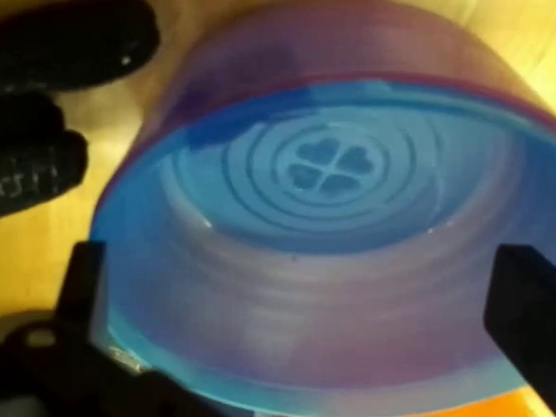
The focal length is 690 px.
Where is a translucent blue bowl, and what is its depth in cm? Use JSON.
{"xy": [352, 154], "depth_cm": 19.0}
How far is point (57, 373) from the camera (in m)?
0.10
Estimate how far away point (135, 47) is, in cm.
15.9
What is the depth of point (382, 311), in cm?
20.1
